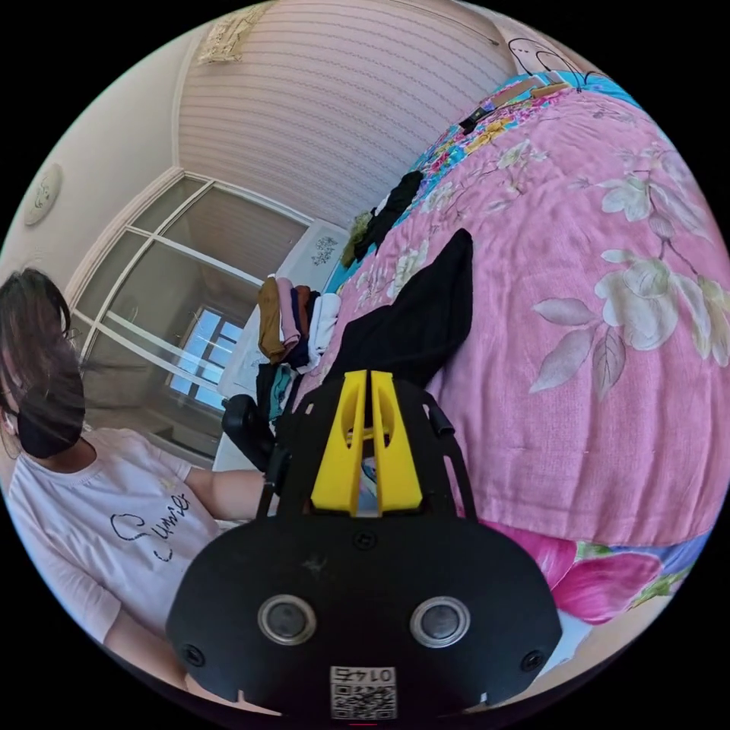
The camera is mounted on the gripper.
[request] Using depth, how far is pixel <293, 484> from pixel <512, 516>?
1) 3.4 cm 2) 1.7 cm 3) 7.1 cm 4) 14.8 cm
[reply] 4)
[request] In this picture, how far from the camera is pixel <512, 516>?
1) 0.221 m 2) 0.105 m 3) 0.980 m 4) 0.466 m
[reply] 2)
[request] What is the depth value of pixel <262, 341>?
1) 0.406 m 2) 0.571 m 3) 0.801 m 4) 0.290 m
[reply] 3)
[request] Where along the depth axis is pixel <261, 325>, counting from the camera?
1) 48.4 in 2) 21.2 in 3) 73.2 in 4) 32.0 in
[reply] 4)
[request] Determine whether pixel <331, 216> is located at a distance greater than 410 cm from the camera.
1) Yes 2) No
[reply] 2)
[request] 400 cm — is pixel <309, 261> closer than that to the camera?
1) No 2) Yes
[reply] 2)
